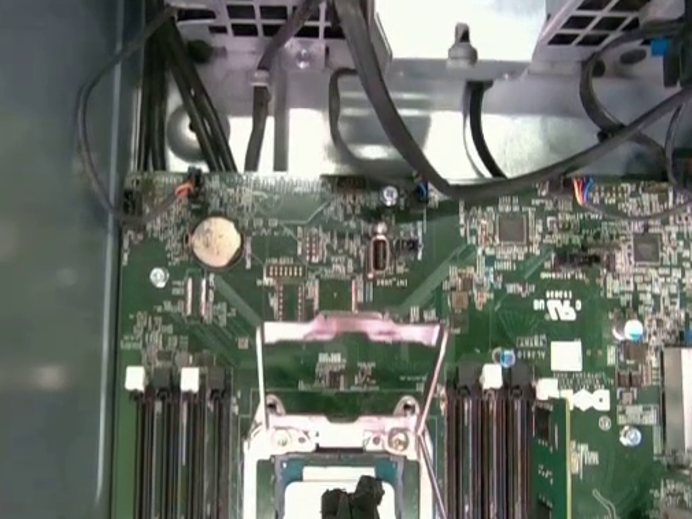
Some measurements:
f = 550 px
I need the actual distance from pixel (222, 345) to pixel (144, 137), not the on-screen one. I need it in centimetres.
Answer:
They're about 10.0 centimetres apart.
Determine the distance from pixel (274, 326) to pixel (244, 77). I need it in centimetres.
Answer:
Looks like 12.0 centimetres.
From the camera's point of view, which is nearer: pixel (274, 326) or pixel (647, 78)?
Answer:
I'd say pixel (274, 326).
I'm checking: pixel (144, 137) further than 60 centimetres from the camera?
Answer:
No
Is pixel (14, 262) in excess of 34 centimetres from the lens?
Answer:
No
